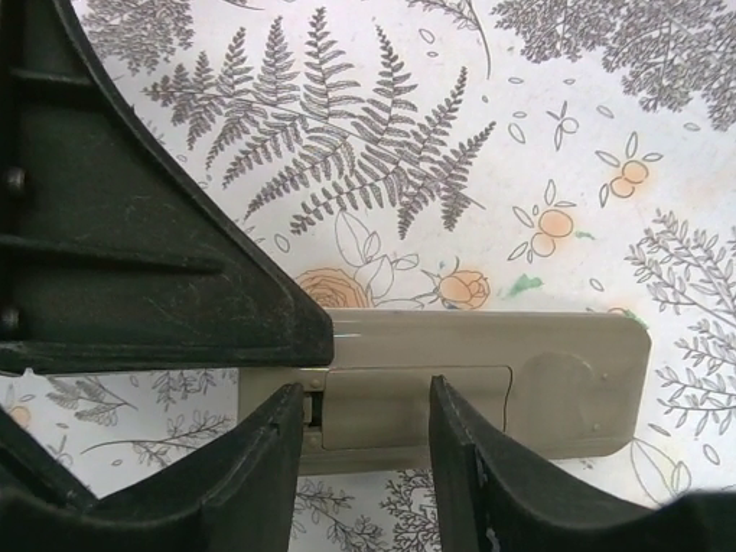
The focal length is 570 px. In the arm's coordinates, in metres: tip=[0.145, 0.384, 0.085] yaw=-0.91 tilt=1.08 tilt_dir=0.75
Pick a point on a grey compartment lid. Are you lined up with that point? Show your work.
Grey compartment lid: at (393, 403)
Where the gripper would land if lowered vertically: (371, 400)
Gap right in the image ~ 0.005 m
Gap up in the image ~ -0.001 m
Image right, in the arm's axes = (cos(yaw), sin(yaw)) = (cos(-0.91), sin(-0.91)) = (0.614, -0.790)
Image up, in the arm's axes = (-sin(yaw), cos(yaw)) = (0.790, 0.614)
Move = gap right * image right + gap up * image up = 0.005 * (0.614, -0.790) + (-0.001) * (0.790, 0.614) = (0.002, -0.005) m
Target = tip + move = (0.145, 0.384) + (0.002, -0.005) = (0.147, 0.379) m
Length of the move = sqrt(0.002**2 + (-0.005)**2) = 0.005 m
Lined up (within 0.02 m)? 0.005 < 0.02, so yes
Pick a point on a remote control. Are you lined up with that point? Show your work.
Remote control: at (566, 392)
Where the gripper would land if lowered vertically: (371, 400)
Gap right in the image ~ 0.057 m
Gap up in the image ~ 0.004 m
Image right, in the arm's axes = (cos(yaw), sin(yaw)) = (cos(-0.91), sin(-0.91)) = (0.614, -0.790)
Image up, in the arm's axes = (-sin(yaw), cos(yaw)) = (0.790, 0.614)
Move = gap right * image right + gap up * image up = 0.057 * (0.614, -0.790) + 0.004 * (0.790, 0.614) = (0.038, -0.043) m
Target = tip + move = (0.145, 0.384) + (0.038, -0.043) = (0.183, 0.341) m
Length of the move = sqrt(0.038**2 + (-0.043)**2) = 0.057 m
Lined up (within 0.02 m)? 0.057 >= 0.02, so no
